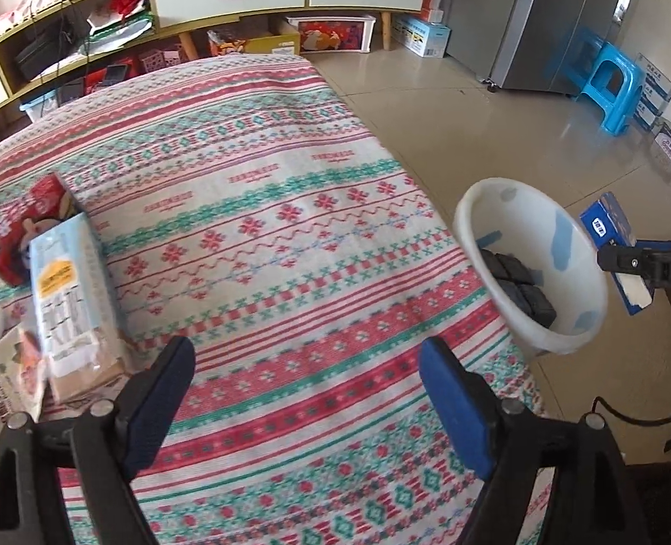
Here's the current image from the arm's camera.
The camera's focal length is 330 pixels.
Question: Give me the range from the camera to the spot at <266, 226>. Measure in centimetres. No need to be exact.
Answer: 22

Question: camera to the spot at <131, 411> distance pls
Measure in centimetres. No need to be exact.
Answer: 6

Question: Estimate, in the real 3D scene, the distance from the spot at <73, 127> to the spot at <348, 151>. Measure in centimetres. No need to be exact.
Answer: 31

